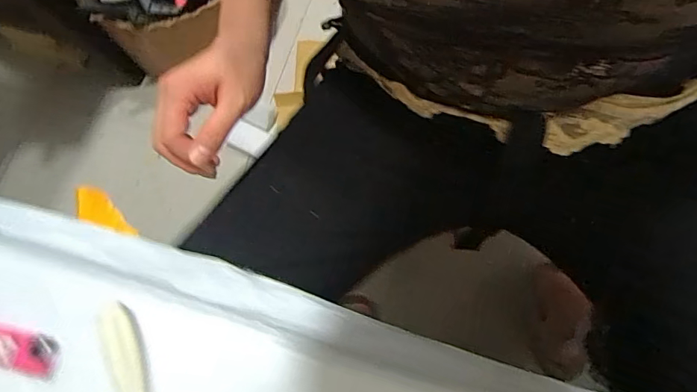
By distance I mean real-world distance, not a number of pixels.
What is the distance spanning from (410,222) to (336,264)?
0.09m

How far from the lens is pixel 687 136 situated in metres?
0.39

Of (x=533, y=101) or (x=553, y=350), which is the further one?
(x=553, y=350)

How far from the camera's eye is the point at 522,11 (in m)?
0.23

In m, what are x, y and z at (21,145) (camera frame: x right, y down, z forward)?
(-0.858, -0.132, 1.192)

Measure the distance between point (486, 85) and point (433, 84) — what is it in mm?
41

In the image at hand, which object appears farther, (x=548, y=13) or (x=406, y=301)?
(x=406, y=301)

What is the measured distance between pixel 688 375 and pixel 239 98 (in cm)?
43.2

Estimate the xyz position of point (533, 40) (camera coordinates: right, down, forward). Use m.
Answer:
(0.107, -0.089, 0.254)

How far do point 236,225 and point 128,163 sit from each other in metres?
0.81

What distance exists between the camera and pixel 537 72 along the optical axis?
0.938 feet

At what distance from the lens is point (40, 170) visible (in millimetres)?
1147

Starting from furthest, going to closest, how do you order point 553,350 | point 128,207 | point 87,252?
1. point 128,207
2. point 553,350
3. point 87,252

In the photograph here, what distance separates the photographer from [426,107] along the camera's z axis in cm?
39.2

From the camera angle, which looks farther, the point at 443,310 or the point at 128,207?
the point at 128,207

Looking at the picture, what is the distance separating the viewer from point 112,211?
1091mm

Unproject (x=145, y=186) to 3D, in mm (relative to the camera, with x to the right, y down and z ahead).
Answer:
(-475, -23, 1062)

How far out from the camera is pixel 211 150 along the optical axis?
364 millimetres

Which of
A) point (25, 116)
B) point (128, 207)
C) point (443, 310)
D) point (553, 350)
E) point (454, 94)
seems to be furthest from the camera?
point (25, 116)

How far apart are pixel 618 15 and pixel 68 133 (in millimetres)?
1468

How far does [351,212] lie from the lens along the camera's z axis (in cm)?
47.2

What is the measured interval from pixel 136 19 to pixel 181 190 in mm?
378

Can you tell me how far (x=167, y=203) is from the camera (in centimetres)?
103.7
